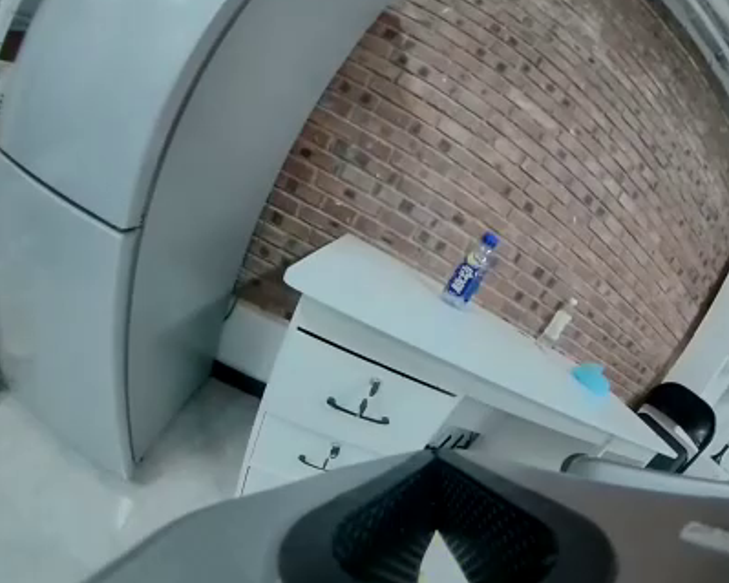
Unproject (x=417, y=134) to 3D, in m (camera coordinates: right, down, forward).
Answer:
(0.150, -0.503, 0.815)

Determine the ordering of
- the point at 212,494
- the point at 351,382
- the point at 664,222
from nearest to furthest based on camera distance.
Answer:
the point at 351,382
the point at 212,494
the point at 664,222

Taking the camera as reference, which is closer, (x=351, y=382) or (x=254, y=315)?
(x=351, y=382)

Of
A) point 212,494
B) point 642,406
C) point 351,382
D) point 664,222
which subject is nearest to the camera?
point 351,382

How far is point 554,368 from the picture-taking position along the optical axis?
25.55 inches

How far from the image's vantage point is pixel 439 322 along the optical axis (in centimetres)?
50.9

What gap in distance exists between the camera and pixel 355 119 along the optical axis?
32.16 inches

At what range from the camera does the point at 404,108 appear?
79.5 centimetres

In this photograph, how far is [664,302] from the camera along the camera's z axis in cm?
87.4

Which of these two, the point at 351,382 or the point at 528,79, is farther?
the point at 528,79

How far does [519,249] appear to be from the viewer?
34.90 inches

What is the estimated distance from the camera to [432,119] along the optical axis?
2.614 feet

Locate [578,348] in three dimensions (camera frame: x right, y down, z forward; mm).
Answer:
(942, 245, 977)

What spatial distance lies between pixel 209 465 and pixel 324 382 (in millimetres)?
609

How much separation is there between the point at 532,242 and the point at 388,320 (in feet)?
2.548

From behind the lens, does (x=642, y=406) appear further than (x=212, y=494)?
Yes

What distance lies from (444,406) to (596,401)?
20.02 inches

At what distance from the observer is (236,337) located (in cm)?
100.4

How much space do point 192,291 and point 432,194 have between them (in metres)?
0.739

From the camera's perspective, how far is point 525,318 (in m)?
0.958

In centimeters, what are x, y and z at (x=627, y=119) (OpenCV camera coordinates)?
(97.4, -72.2, 68.8)

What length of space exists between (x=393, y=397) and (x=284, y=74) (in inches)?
26.79

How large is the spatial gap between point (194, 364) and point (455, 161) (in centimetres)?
105.9
